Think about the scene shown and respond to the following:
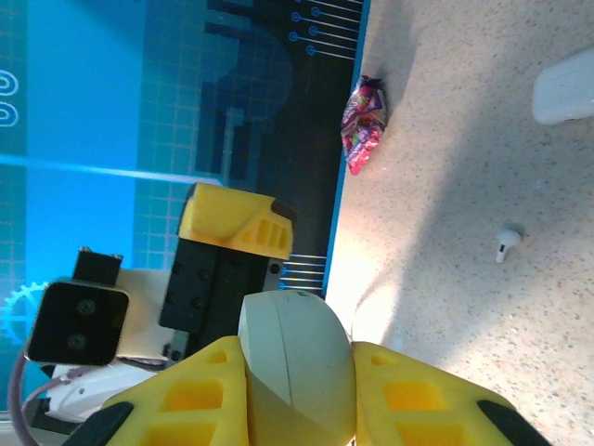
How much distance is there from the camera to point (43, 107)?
0.653m

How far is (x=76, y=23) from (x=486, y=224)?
29.18 inches

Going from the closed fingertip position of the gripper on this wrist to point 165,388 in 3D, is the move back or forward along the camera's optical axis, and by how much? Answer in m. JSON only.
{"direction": "back", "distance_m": 0.025}

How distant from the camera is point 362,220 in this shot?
0.622 meters

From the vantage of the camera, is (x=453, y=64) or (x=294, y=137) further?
(x=294, y=137)

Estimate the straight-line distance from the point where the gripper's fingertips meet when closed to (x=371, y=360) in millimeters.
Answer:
21

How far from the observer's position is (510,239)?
0.972 ft

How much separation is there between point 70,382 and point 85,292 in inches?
10.70

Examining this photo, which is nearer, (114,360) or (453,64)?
(114,360)

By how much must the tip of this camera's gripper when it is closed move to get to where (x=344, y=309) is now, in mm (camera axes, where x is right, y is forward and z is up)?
(83, 566, -116)

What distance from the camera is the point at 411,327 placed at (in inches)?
17.48

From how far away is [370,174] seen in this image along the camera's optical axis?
60.5cm

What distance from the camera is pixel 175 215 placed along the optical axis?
740 mm

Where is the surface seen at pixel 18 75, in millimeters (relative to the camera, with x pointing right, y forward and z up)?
(-495, 636, 267)

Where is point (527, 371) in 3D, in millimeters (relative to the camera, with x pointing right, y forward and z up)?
(179, 281, -113)

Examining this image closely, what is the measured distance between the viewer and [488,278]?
32.9 cm

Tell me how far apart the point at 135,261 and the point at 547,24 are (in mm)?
735

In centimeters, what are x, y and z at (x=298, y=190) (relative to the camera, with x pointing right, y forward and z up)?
(0.0, 78.5, 7.9)

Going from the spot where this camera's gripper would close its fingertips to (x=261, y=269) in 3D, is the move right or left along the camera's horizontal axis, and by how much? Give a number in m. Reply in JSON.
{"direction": "left", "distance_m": 0.022}

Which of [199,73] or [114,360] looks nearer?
[114,360]

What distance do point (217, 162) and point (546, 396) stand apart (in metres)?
0.640

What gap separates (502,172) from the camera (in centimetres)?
32.5

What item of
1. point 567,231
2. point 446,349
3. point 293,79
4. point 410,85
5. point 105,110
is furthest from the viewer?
point 293,79

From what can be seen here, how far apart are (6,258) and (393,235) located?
71.3 cm

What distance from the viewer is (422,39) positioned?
483 mm

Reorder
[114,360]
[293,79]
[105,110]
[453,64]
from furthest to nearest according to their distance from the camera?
[293,79] → [105,110] → [453,64] → [114,360]

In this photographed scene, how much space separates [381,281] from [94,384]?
380mm
